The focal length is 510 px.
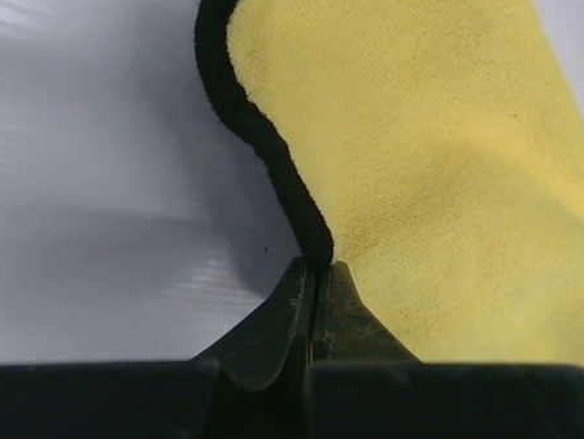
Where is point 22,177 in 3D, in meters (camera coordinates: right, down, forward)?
(-0.071, -0.011, 0.141)

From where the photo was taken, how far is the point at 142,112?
14.7 cm

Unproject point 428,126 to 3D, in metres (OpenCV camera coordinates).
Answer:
(0.046, -0.032, 0.168)

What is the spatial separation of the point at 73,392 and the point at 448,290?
16.0 cm

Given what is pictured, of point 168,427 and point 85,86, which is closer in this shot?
point 168,427

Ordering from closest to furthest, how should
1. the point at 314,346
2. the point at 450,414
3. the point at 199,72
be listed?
1. the point at 450,414
2. the point at 314,346
3. the point at 199,72

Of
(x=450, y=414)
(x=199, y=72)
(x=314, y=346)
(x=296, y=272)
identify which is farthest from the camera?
(x=199, y=72)

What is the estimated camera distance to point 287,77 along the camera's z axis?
0.15 m

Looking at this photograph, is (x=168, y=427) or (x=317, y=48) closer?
(x=168, y=427)

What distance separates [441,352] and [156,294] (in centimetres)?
10.2

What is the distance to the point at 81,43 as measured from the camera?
0.14 meters

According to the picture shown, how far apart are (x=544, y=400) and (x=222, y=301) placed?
0.485ft

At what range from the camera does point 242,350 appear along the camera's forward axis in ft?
0.27

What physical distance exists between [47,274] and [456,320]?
5.29 inches

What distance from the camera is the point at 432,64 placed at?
16.3 cm

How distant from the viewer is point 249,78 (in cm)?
14.7

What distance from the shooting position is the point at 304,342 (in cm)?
8.6

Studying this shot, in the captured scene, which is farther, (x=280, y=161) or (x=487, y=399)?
(x=280, y=161)

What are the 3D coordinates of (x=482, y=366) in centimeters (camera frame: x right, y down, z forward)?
(1.2, 1.0, 3.2)

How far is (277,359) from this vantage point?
77mm

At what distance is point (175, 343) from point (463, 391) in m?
0.15

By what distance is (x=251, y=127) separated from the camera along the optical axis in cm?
14.9

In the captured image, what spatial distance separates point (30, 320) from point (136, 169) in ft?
0.17
